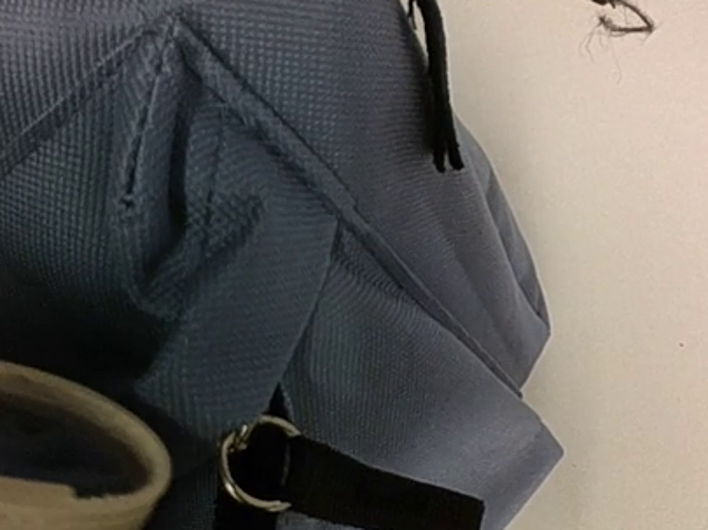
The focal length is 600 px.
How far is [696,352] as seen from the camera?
24.2 centimetres

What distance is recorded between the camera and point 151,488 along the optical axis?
0.059 metres

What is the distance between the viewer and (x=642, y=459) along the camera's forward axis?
9.10 inches

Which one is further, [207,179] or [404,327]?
[404,327]

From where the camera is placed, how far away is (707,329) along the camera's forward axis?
9.63 inches

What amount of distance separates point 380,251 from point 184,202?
0.036 meters

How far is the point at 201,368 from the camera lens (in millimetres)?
78

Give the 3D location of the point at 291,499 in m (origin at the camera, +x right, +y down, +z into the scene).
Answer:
(-0.008, 0.033, 0.080)

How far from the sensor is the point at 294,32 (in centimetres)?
7.7

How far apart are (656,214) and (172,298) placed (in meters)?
0.258

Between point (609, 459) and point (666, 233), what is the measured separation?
109 millimetres

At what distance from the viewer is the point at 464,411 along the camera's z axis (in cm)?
13.6

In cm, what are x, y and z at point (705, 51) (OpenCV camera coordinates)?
(20.5, -12.4, 29.6)

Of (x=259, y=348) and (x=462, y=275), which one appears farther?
(x=462, y=275)

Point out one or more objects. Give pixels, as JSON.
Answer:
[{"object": "metal ring", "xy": [256, 469]}]

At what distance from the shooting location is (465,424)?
0.138 m

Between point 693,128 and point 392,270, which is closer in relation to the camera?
point 392,270

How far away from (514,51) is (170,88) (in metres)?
0.290
